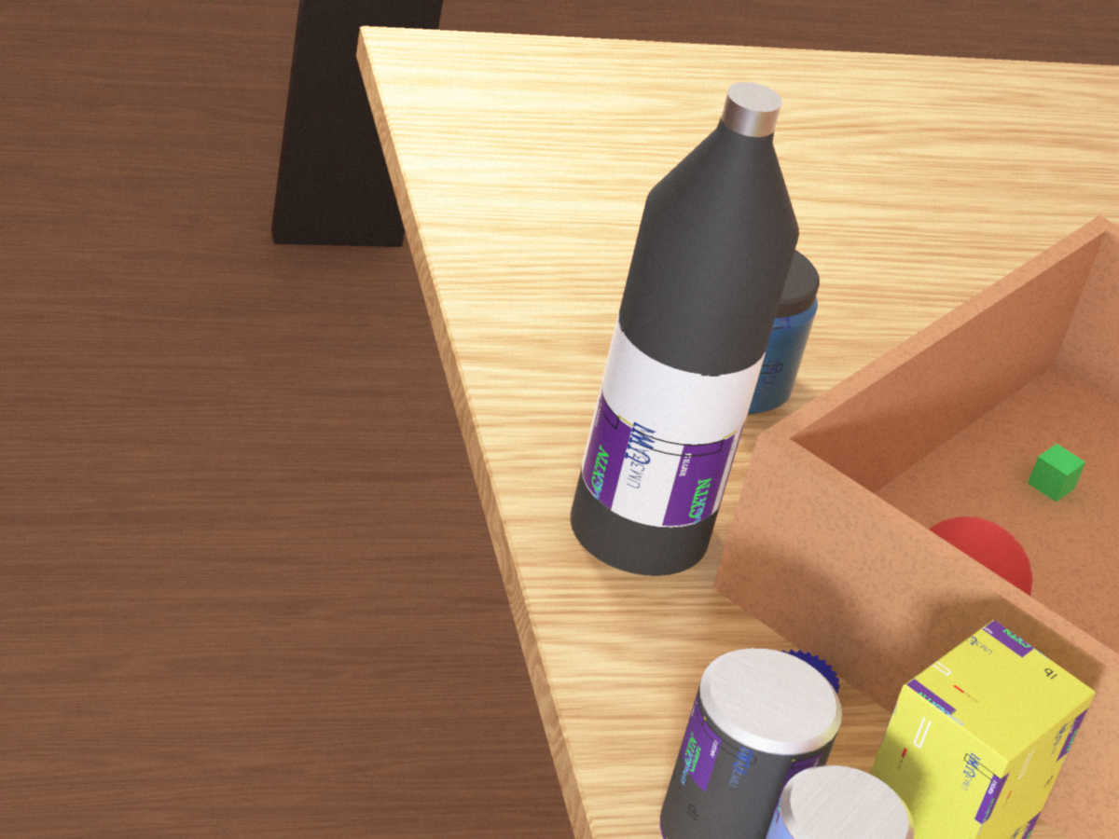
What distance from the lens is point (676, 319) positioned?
128.3 cm

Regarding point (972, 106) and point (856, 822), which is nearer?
point (856, 822)

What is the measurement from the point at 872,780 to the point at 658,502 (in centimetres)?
28.6

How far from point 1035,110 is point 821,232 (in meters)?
0.319

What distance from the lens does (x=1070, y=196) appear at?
184.8cm

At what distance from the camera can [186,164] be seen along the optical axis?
11.072ft

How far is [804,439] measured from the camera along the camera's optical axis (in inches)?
53.09

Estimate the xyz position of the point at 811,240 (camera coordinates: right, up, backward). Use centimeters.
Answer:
(18.9, 13.3, -172.6)

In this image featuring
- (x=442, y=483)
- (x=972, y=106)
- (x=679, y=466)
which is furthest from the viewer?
(x=442, y=483)

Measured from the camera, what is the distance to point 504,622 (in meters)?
2.736

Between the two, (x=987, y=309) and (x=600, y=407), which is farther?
(x=987, y=309)

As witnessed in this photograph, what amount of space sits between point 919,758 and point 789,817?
11.2cm

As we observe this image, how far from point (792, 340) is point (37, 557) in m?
1.414

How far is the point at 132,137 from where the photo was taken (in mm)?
3405

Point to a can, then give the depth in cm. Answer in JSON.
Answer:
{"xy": [748, 744], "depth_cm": 114.9}

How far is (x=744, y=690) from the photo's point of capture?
1173mm

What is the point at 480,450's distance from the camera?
1.468m

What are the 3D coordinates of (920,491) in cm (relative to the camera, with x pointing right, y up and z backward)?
(23.6, -4.7, -150.5)
